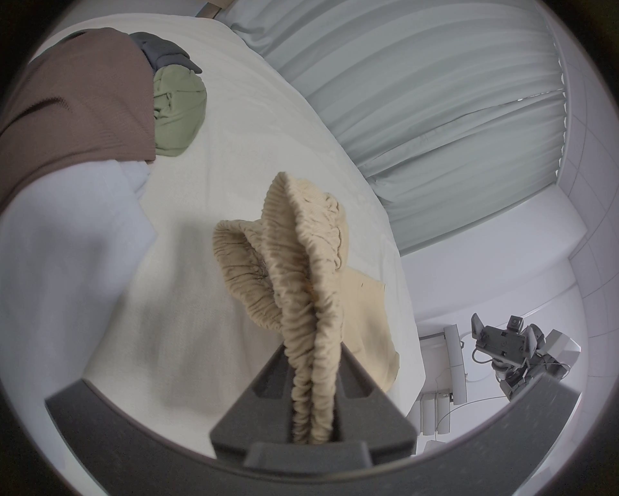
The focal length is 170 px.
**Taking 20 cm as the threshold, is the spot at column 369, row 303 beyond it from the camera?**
yes

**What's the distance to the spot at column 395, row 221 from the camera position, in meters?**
The spot at column 395, row 221 sits about 1.633 m away.

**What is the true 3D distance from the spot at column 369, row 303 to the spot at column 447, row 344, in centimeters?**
Roughly 224.1 cm in a straight line.

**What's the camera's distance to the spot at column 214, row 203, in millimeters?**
Approximately 164 mm.

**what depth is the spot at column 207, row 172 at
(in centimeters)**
Looks like 16.7 cm.

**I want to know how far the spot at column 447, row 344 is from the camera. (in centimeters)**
152.1 cm from the camera.

